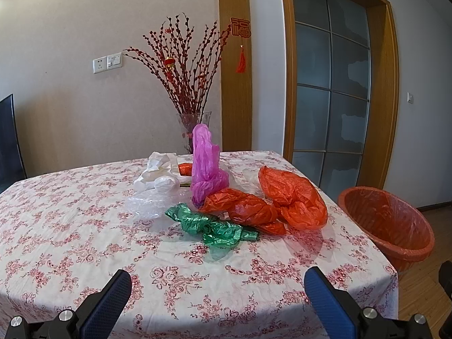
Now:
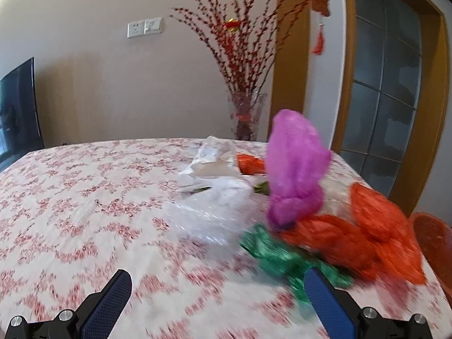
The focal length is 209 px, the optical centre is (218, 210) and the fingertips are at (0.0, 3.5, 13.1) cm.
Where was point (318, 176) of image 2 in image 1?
[211, 163]
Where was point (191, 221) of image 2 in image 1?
[138, 206]
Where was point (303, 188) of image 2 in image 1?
[206, 173]
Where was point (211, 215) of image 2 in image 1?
[149, 200]
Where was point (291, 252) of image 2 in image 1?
[203, 217]
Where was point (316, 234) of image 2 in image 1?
[217, 202]
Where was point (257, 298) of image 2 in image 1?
[181, 249]
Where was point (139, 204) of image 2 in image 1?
[108, 206]
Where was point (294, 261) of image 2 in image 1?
[204, 222]
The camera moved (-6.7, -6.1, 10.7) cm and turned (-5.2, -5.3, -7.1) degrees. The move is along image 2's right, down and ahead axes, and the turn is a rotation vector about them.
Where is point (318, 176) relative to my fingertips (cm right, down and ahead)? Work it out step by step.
In image 1: (211, 163)
Lens distortion: too large to triangulate
Depth ≈ 17.9 cm
Right of the camera ≈ 9.4 cm
Down from the camera ≈ -3.3 cm
Offset = (right, down, depth) - fingertips = (9.4, -3.3, 17.9) - (0.0, 3.5, 13.1) = (9.4, -6.8, 4.8) cm
Would the fingertips close on that exact spot? no
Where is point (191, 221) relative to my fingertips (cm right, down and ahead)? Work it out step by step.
In image 1: (138, 206)
Lens distortion: small
With the camera's turn undone = (138, 206) rotated by (5.2, 5.3, 7.1) degrees = (161, 179)
Parallax in y = 179 - 221 = -42 px
Pixels from centre = 179 - 210 = -31 px
Depth = (focal length × move down - pixels from centre × move ahead) / parallax = (209 × (-6.1) - (-31) × 10.7) / (-42) = (-1274.9 - (-331.7)) / (-42) = -943.2 / (-42) = 22.5 cm
Right of the camera = (x - centre x) × depth / focal length = (191 - 218) × 22.5 / 209 = -2.9 cm
Down from the camera = (y - centre y) × depth / focal length = (221 - 210) × 22.5 / 209 = 1.2 cm
Offset = (right, down, depth) - fingertips = (-2.9, 1.2, 22.5) - (0.0, 3.5, 13.1) = (-2.9, -2.3, 9.4) cm
Would the fingertips close on that exact spot? no
